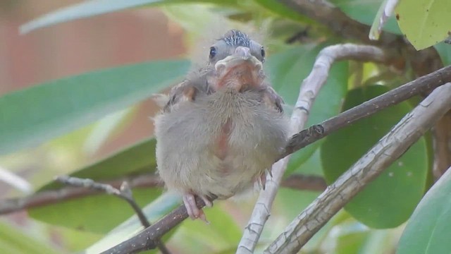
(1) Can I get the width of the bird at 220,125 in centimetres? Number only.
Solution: 4.7
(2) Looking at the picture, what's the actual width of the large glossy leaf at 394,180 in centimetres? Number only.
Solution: 4.4
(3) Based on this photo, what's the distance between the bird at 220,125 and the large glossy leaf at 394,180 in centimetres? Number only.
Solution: 10.1
